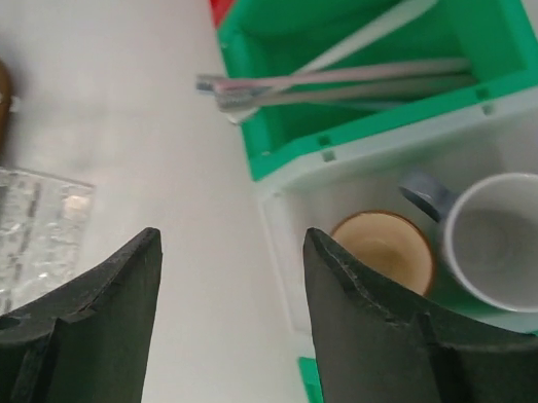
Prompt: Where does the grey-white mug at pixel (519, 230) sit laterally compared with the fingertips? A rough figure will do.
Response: 16 centimeters right.

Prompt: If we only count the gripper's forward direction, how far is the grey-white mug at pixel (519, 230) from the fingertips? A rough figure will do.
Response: About 6 centimeters.

